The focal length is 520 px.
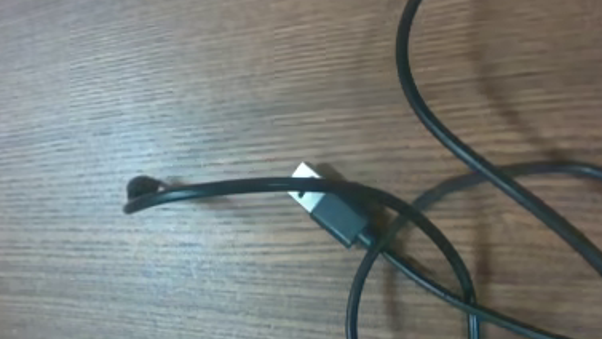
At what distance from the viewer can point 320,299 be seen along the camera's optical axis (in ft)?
0.560

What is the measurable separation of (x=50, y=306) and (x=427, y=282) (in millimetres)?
158

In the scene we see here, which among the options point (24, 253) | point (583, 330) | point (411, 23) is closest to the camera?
point (583, 330)

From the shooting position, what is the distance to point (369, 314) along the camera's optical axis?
0.164 meters

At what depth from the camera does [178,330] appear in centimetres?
18.9

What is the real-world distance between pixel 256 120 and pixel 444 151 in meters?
0.065

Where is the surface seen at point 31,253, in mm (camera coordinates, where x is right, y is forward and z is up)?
(-119, 219, -37)

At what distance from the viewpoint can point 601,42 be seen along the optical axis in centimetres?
15.0

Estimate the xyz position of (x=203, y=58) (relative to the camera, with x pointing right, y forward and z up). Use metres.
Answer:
(-0.037, 0.196, 0.041)

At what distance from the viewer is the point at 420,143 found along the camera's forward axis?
0.164m

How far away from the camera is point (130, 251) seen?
200 millimetres

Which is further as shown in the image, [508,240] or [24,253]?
[24,253]

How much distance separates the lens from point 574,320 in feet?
0.474

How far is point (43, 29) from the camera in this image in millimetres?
228

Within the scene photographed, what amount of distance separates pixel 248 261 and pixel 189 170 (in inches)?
1.65

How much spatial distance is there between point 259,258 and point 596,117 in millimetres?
111

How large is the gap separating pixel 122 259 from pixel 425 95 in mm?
130

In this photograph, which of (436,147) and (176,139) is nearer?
(436,147)

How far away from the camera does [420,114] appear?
164 mm

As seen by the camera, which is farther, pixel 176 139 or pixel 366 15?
pixel 176 139

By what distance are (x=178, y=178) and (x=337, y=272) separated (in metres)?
0.071

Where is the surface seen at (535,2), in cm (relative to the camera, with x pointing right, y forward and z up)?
(6.7, 15.7, 4.8)

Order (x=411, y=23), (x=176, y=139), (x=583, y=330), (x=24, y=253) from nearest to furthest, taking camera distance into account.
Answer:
1. (x=583, y=330)
2. (x=411, y=23)
3. (x=176, y=139)
4. (x=24, y=253)
